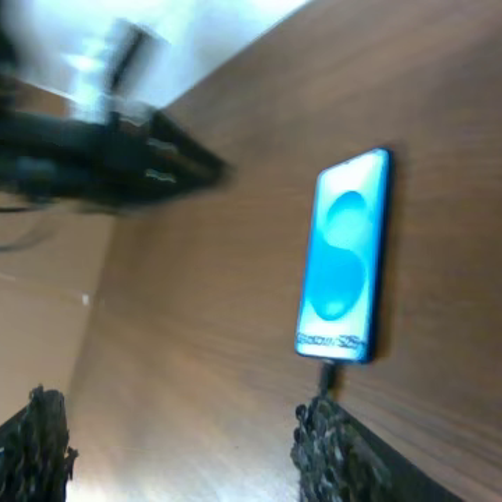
The range from the camera to the phone is 33.5 cm.
The estimate for the length of the phone is 15.9 cm.
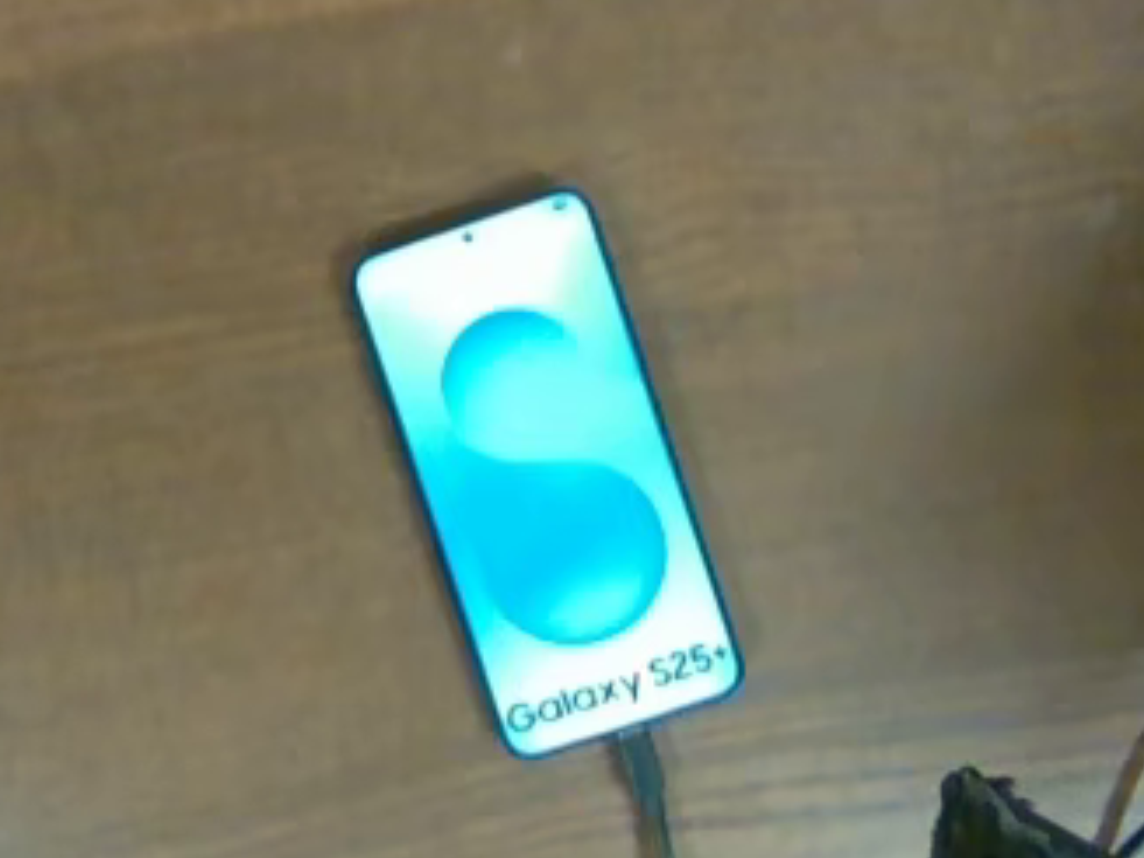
The range from the camera to the phone is 33.8 cm.
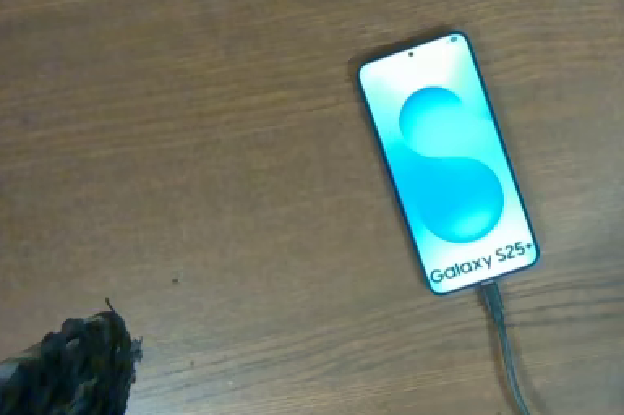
The range from the camera to the phone is 33.7 cm.
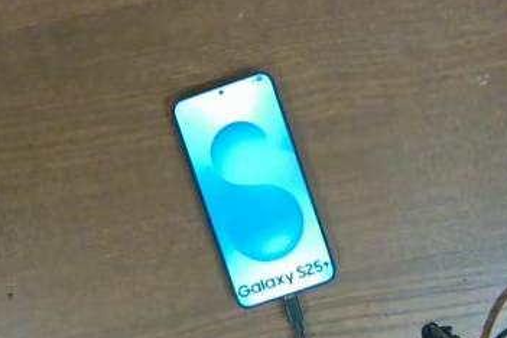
The range from the camera to the phone is 33.6 cm.
